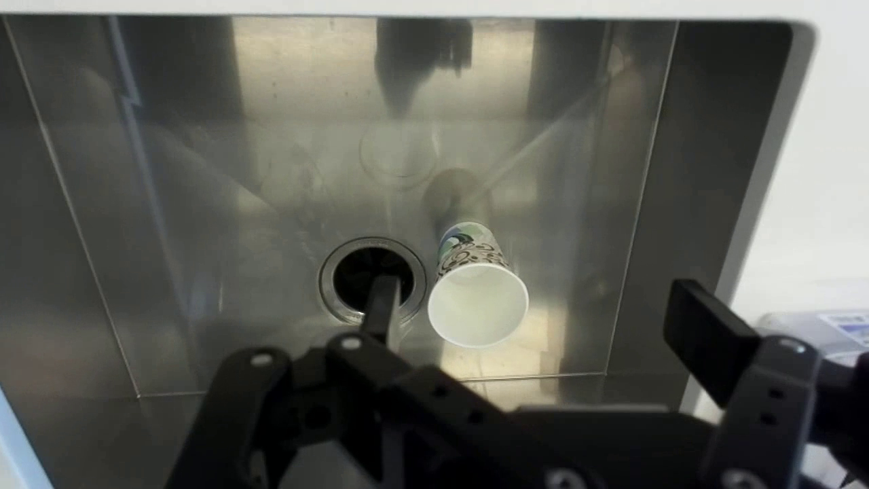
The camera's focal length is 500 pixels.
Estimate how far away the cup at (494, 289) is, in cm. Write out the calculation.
Physical size ≈ 8.1 cm
Edge pixels: (437, 278), (528, 297)
Apparent size = √((528 - 437)² + (297 - 278)²) = 93 px
Distance from the camera = focal length · physical size / apparent size = 500 · 8.1 / 93 = 43.5 cm
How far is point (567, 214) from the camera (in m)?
0.520
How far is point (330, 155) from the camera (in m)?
0.477
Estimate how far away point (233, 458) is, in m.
0.081
